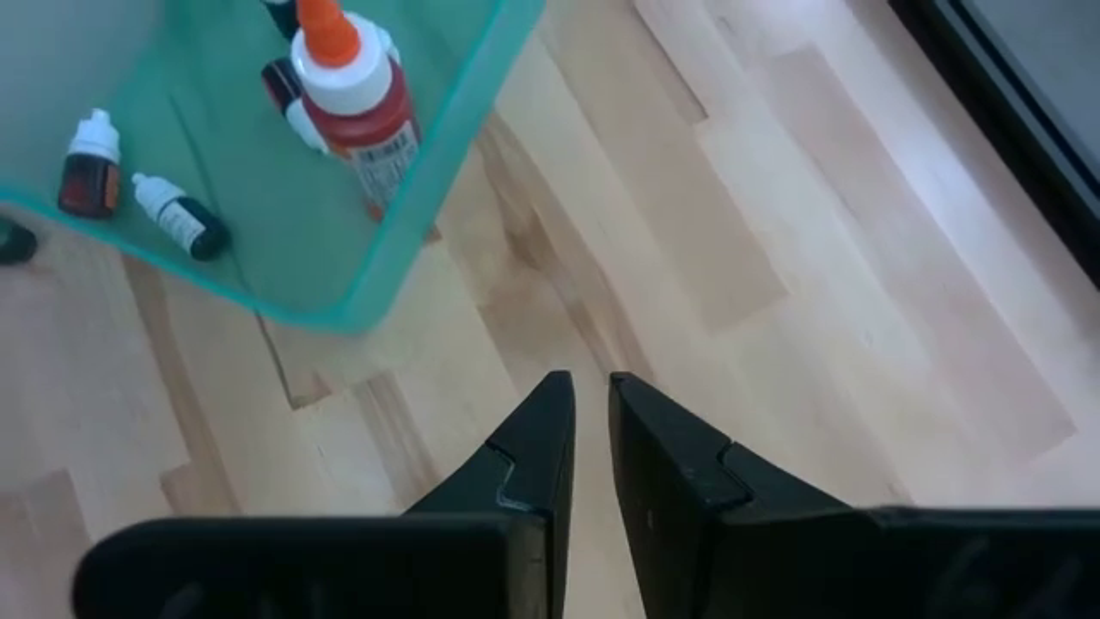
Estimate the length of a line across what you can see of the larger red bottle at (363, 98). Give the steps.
Actual size: about 3.2 cm
Edge pixels: (308, 114), (406, 86)
Apparent size = sqrt((406 - 308)^2 + (114 - 86)^2) = 102 px
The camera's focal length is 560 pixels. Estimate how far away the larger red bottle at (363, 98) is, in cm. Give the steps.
Depth = focal length * actual size / apparent size = 560 * 3.2 / 102 = 17.6 cm
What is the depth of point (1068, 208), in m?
0.272
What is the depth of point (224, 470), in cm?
22.7
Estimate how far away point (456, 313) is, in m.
0.249
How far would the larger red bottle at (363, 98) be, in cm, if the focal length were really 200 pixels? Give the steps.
Depth = focal length * actual size / apparent size = 200 * 3.2 / 102 = 6.3 cm
